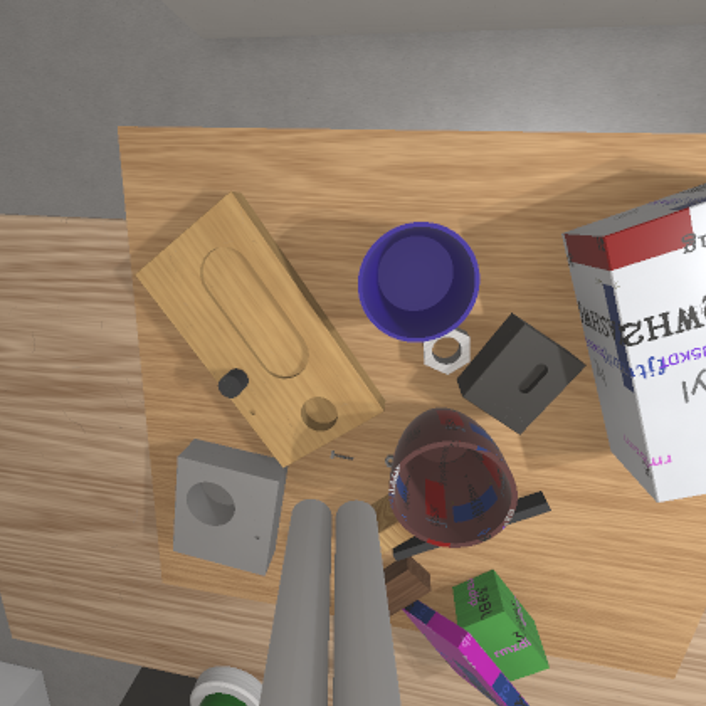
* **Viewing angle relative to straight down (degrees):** 17
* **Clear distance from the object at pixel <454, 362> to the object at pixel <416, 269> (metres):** 0.009
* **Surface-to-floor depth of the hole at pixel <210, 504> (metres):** 0.031
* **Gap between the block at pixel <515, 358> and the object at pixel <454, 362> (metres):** 0.006
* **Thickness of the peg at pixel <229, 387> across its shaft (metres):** 0.018
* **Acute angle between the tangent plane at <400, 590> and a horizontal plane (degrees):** 0
